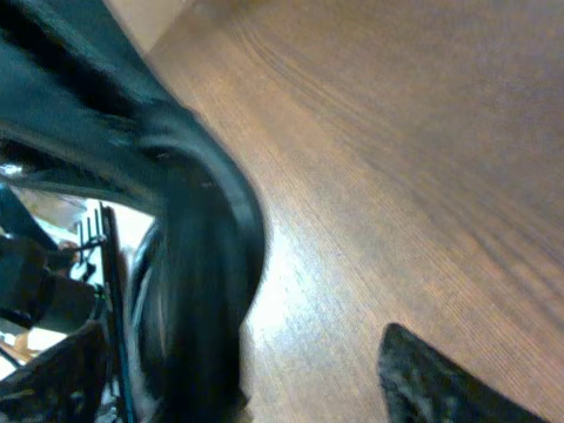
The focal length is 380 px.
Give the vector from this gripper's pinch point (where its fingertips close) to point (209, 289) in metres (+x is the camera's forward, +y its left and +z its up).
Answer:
(-0.010, 0.006, 0.017)

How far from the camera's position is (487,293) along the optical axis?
0.782ft

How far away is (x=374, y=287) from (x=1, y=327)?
0.340 metres

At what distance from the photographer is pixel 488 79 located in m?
0.300

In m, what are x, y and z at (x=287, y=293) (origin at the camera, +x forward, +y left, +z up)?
(0.322, -0.004, -0.068)

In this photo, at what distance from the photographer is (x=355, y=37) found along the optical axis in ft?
1.358

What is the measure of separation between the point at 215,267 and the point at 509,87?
285mm

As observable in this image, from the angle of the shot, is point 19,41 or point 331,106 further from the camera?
point 331,106

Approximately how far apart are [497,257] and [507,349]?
5.3cm

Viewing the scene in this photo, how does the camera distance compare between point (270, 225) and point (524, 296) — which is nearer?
point (524, 296)

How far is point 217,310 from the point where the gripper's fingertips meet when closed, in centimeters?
1.8

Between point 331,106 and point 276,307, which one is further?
point 331,106

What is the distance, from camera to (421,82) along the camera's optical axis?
33.5cm

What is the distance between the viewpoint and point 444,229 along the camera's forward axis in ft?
0.882

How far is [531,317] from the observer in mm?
220

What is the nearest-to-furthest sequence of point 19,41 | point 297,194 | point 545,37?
point 19,41 → point 545,37 → point 297,194

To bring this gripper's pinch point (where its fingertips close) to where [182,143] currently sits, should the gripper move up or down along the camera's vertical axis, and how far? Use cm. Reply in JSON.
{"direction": "up", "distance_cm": 5.2}

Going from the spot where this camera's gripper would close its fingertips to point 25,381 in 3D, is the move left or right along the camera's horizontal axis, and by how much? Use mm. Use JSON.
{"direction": "left", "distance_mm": 33}

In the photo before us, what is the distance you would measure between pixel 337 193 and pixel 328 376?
148 mm

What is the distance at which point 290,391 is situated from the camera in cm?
28.2

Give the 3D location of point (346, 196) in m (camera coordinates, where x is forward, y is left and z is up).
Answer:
(0.330, -0.053, 0.012)

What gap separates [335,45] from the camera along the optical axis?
429mm

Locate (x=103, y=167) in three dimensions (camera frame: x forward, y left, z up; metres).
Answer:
(0.091, 0.044, 0.011)

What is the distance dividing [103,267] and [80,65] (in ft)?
1.486

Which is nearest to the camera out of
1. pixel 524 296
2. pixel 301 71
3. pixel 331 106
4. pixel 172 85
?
pixel 524 296

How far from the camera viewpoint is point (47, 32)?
8.6 cm

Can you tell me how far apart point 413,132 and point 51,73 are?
11.12 inches
